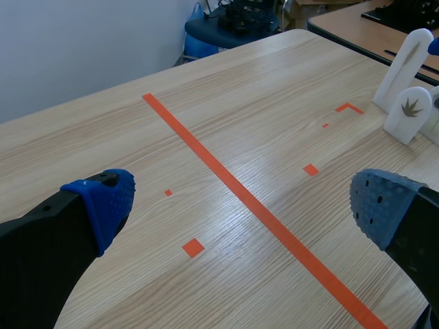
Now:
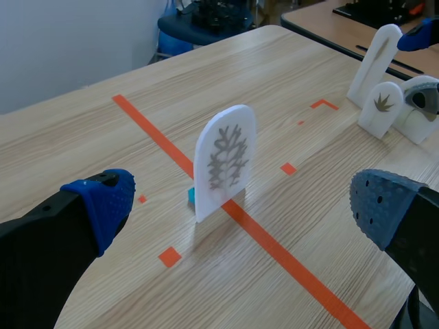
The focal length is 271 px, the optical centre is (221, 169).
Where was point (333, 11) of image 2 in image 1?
[361, 15]
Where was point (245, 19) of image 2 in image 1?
[271, 23]
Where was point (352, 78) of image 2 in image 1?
[379, 83]
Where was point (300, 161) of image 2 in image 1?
[323, 163]
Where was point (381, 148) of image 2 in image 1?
[407, 153]
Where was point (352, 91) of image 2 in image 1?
[379, 96]
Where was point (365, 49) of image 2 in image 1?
[394, 54]
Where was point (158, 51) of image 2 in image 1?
[184, 53]
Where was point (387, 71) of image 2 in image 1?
[416, 76]
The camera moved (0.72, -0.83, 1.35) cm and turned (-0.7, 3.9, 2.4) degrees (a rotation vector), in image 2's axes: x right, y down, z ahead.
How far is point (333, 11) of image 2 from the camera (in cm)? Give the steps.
Match in image 1: (361, 15)
Lens distortion: small
With the camera's turn undone = (361, 15) rotated by (0.7, -3.9, -2.4) degrees = (333, 10)
Parallax in y = 10 - 11 = -1 px, too small to triangulate
Depth ~ 87.0 cm
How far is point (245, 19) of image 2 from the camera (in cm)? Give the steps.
Match in image 1: (271, 23)
Lens distortion: small
With the camera's turn undone = (271, 23) rotated by (0.7, -3.9, -2.4) degrees = (246, 19)
Parallax in x = 246 - 245 = 1 px, too small to triangulate
Depth ~ 148.4 cm
